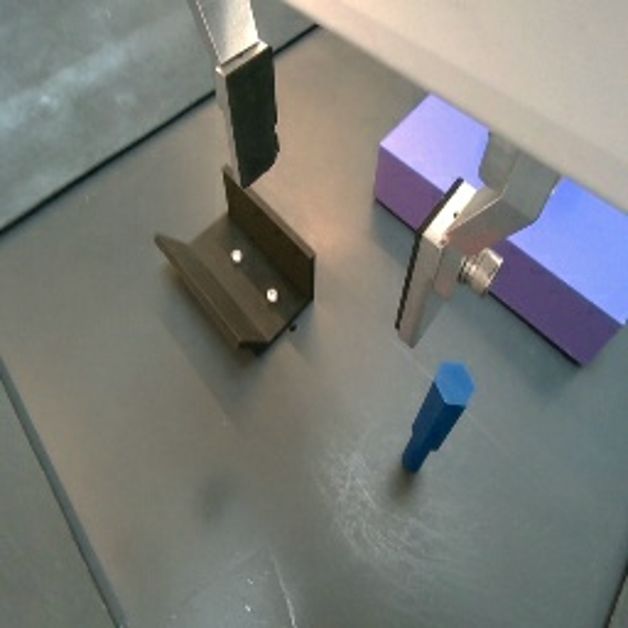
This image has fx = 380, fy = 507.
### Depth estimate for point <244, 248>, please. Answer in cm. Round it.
Looks like 38 cm.

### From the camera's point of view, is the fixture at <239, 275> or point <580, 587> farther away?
The fixture at <239, 275>, it's more distant.

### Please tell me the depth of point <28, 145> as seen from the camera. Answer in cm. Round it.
Roughly 40 cm from the viewpoint.

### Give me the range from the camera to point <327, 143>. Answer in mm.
That's 458 mm.

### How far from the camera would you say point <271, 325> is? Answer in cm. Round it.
Looks like 34 cm.

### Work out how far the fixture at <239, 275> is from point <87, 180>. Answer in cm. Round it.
That's roughly 22 cm.

